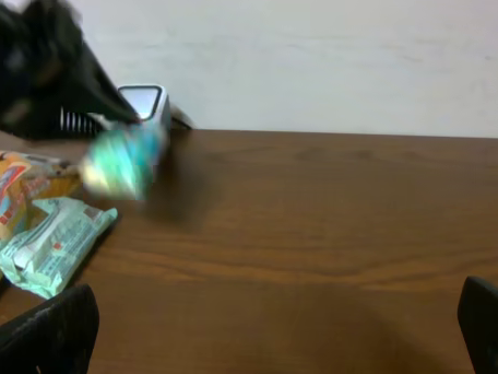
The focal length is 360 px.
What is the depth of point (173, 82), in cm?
58.1
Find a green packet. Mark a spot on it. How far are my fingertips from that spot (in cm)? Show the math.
Where the fingertips would meet: pixel (271, 315), depth ≈ 9.5 cm
Green packet: pixel (40, 256), depth ≈ 30.2 cm
Ahead = object depth - fingertip depth = 30.2 - 9.5 = 20.7 cm
Right of the fingertips ≈ -19.8 cm
Down from the fingertips ≈ 2.6 cm
Total distance = sqrt(ahead^2 + right^2 + down^2) = sqrt(20.7^2 + (-19.8)^2 + 2.6^2) = 28.8 cm
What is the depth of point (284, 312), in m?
0.290
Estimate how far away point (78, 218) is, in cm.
34.8
